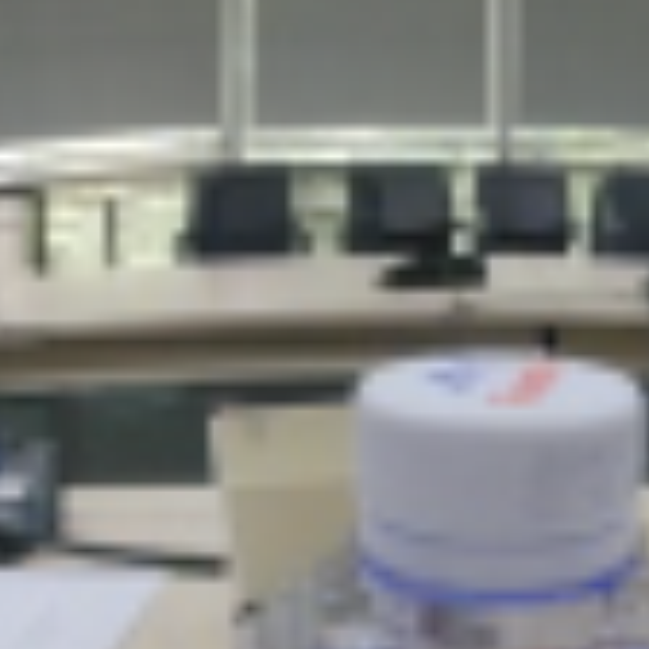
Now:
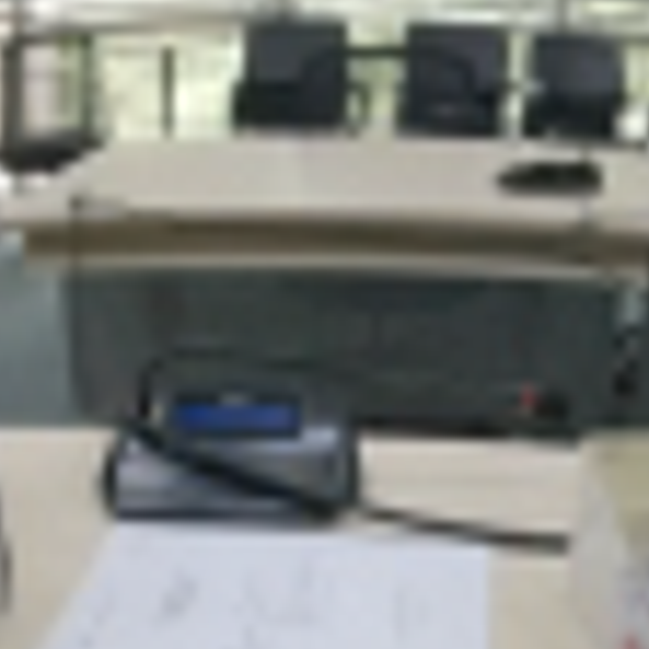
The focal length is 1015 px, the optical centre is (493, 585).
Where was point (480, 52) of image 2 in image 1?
[423, 190]
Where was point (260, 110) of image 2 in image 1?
[200, 257]
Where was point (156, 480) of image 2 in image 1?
out of view
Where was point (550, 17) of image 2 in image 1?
[493, 151]
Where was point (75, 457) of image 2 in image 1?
out of view
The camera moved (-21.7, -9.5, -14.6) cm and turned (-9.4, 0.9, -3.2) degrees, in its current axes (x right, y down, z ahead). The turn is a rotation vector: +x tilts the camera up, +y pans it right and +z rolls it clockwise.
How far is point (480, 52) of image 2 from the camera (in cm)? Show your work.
Same point in image 1: (423, 190)
Lens distortion: too large to triangulate
Depth ≈ 446.2 cm
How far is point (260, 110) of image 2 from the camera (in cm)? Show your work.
Same point in image 1: (200, 257)
Lens distortion: too large to triangulate
Depth ≈ 422.1 cm
